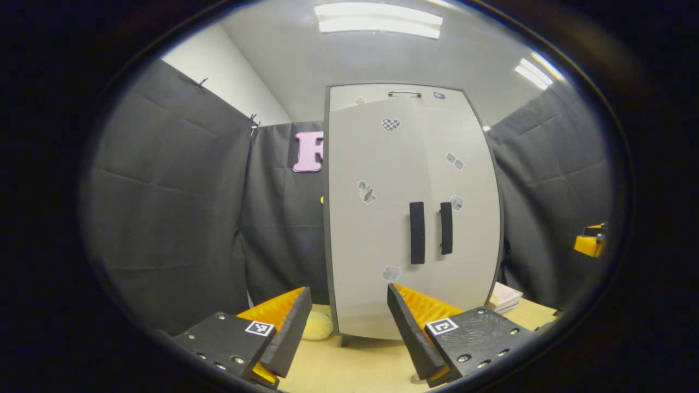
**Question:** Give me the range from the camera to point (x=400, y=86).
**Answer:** Depth: 51.3 centimeters.

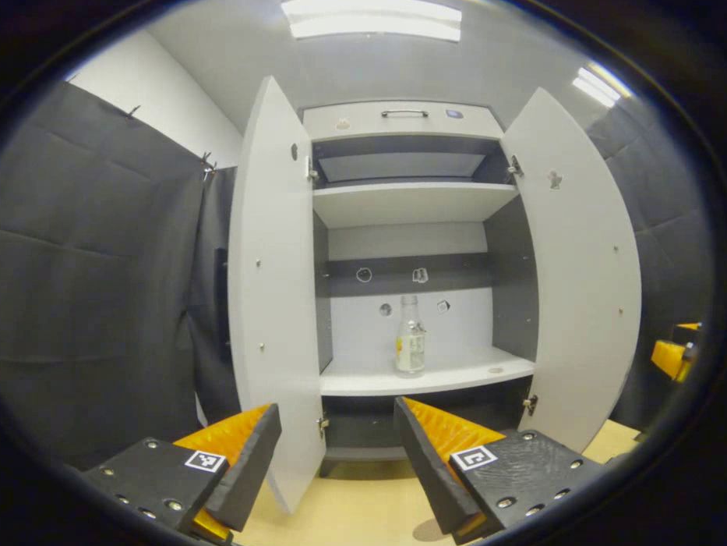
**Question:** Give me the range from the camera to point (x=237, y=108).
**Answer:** Depth: 149.7 centimeters.

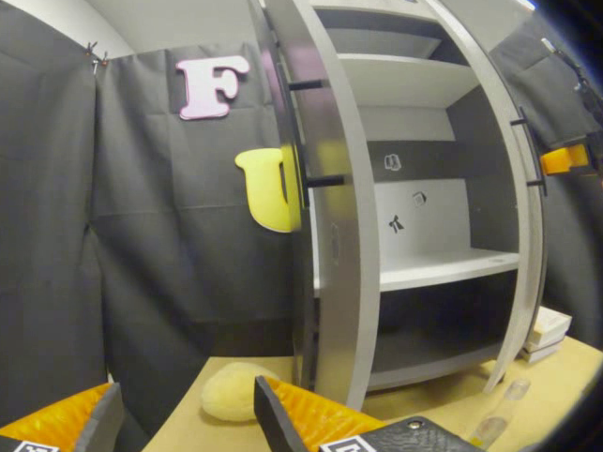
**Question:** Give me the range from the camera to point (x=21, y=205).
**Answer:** Depth: 56.5 centimeters.

